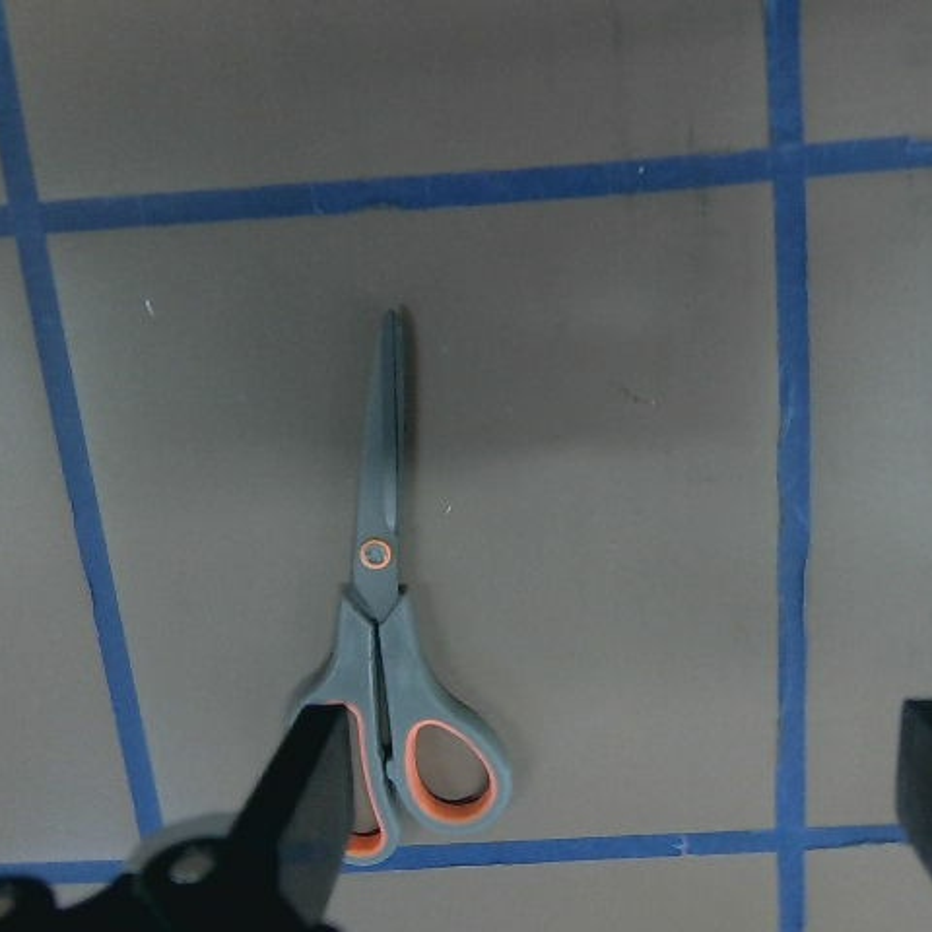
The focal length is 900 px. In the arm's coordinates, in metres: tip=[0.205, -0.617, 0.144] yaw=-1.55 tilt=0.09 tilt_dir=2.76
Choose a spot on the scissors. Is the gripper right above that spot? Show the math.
Scissors: at (377, 674)
Going straight down, the gripper lands at: (600, 551)
Error right in the picture ≈ -0.078 m
Error up in the picture ≈ -0.043 m
Picture right, in the arm's axes = (cos(yaw), sin(yaw)) = (cos(-1.55), sin(-1.55)) = (0.021, -1.000)
Picture up, in the arm's axes = (-sin(yaw), cos(yaw)) = (1.000, 0.021)
Move = error right · picture right + error up · picture up = -0.078 · (0.021, -1.000) + (-0.043) · (1.000, 0.021) = (-0.045, 0.077) m
Target = tip + move = (0.205, -0.617) + (-0.045, 0.077) = (0.160, -0.540) m
Distance to move = √((-0.045)² + 0.077²) = 0.089 m
Lined up (within 0.02 m)? 0.089 ≥ 0.02, so no
